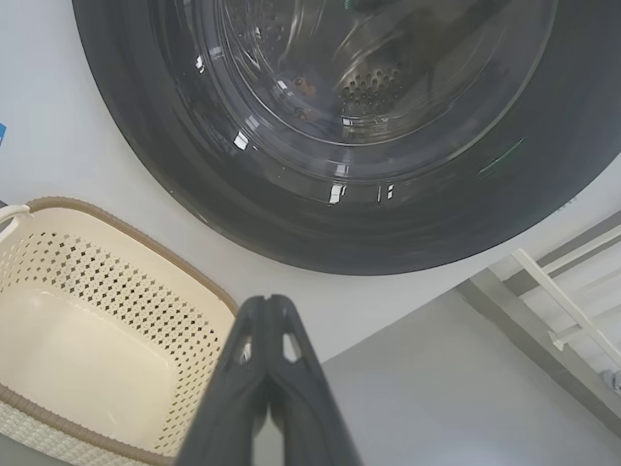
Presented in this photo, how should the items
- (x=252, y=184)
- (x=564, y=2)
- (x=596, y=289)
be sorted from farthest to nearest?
(x=596, y=289) > (x=252, y=184) > (x=564, y=2)

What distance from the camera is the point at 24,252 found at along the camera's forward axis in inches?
16.34

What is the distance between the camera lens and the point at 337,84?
40.3 centimetres

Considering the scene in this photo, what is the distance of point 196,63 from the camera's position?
36.1 centimetres

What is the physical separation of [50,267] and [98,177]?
0.403 ft

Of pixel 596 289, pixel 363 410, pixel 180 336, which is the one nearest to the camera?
pixel 180 336

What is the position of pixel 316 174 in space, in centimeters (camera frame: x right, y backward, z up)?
(0.6, -42.9, 5.9)

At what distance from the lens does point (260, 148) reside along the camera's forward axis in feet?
1.337

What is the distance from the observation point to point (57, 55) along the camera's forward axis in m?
0.365

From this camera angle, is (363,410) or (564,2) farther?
(363,410)

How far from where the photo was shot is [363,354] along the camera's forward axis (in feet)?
2.835

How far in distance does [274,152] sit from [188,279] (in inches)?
7.51

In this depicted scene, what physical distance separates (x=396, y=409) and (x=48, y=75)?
0.794 m

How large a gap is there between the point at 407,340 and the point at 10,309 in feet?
2.764

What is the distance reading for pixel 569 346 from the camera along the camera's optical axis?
5.465ft

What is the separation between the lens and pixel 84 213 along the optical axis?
0.427 metres

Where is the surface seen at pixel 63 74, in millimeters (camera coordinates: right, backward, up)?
(-238, -375, 153)

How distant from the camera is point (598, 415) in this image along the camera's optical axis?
1.660 m

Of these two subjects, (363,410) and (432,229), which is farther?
(363,410)

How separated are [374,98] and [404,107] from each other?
0.029 metres

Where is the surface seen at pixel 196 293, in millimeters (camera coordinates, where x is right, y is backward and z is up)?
(-139, -496, -76)

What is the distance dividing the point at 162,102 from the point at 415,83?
23.2 cm

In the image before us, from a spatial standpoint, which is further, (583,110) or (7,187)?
(7,187)
